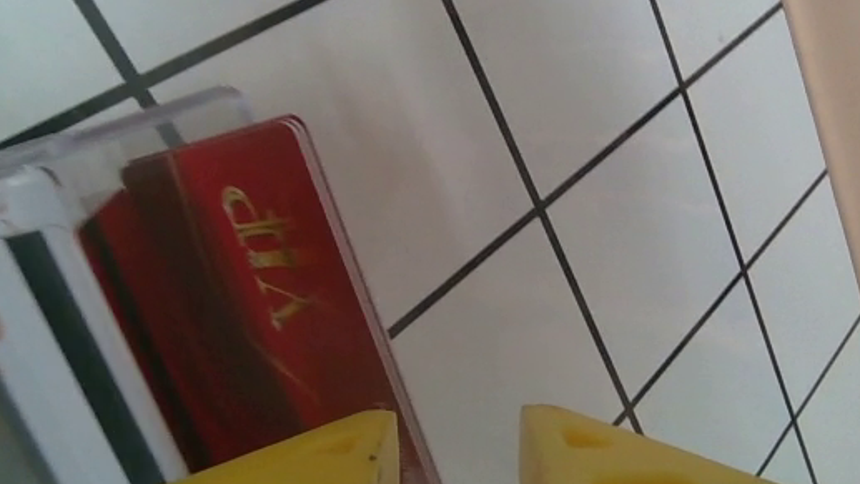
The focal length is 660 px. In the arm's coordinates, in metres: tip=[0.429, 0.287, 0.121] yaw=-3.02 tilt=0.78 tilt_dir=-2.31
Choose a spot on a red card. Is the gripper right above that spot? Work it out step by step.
Red card: at (247, 310)
Going straight down, the gripper lands at: (353, 395)
Offset right in the image ≈ -0.011 m
Offset up in the image ≈ 0.013 m
Image right, in the arm's axes = (cos(yaw), sin(yaw)) = (cos(-3.02), sin(-3.02)) = (-0.993, -0.121)
Image up, in the arm's axes = (-sin(yaw), cos(yaw)) = (0.121, -0.993)
Move = offset right × image right + offset up × image up = -0.011 × (-0.993, -0.121) + 0.013 × (0.121, -0.993) = (0.012, -0.012) m
New position = tip + move = (0.429, 0.287) + (0.012, -0.012) = (0.441, 0.275) m
Distance to move = √(0.012² + (-0.012)²) = 0.017 m
Lined up (within 0.02 m)? 0.017 < 0.02, so yes
